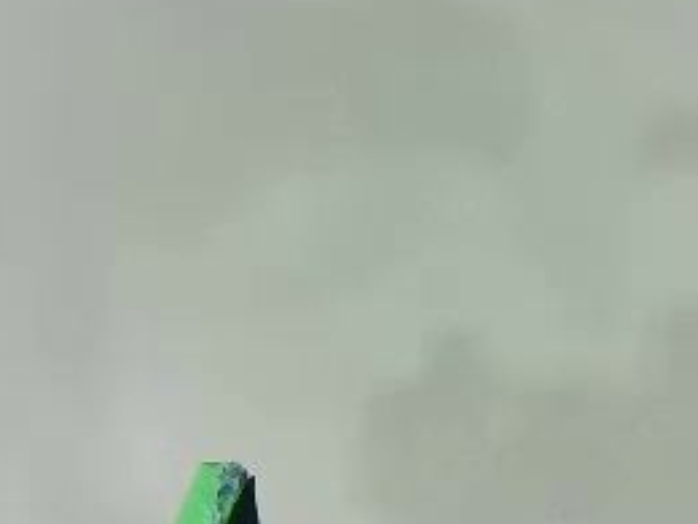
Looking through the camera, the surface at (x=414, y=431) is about 24.9 cm away.
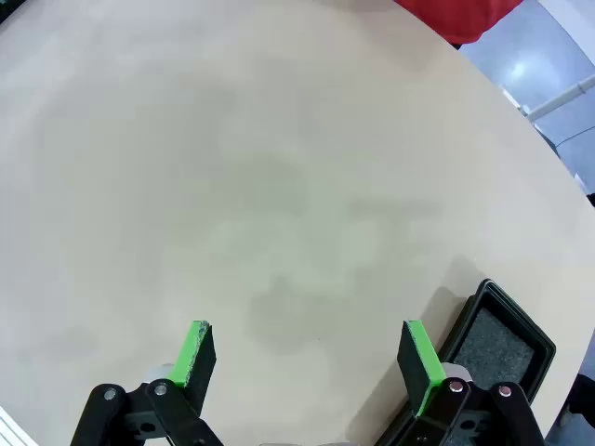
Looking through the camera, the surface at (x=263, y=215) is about 25.5 cm away.
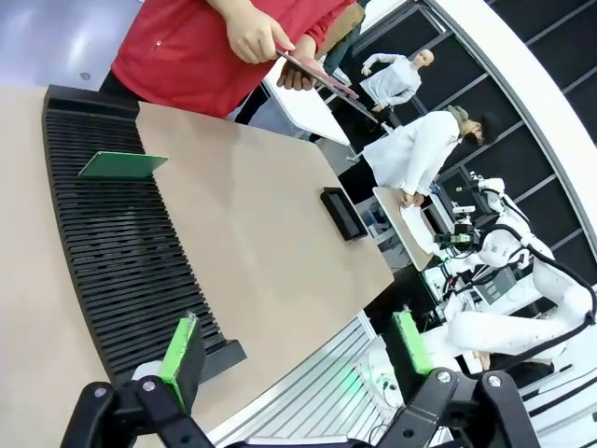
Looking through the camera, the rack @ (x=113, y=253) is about 38.5 cm away.
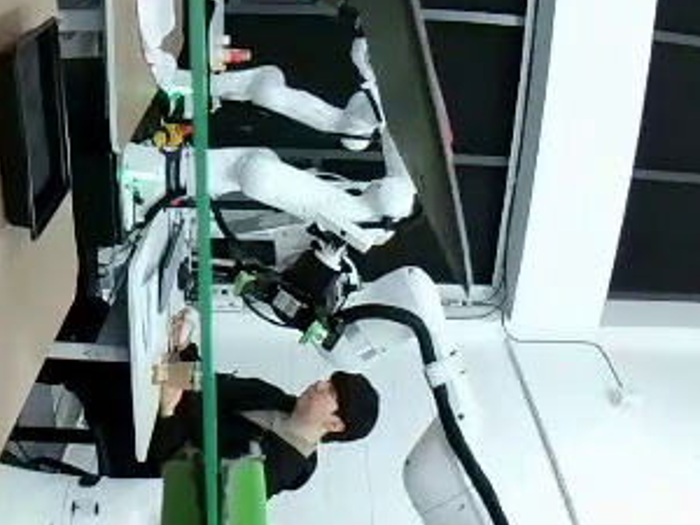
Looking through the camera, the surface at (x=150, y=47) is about 210.8 cm away.
